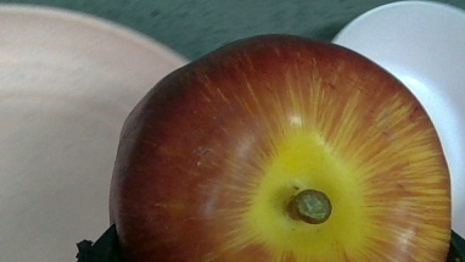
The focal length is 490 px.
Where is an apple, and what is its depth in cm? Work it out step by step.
Location: (281, 189)
Endpoints: (115, 223), (449, 223)
Apparent size = 449 − 115 = 334 px
Physical size ≈ 6.2 cm
Depth = focal length × physical size / apparent size = 490 × 6.2 / 334 = 9.1 cm
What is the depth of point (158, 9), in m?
0.237
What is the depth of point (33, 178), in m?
0.198
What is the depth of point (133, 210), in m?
0.088
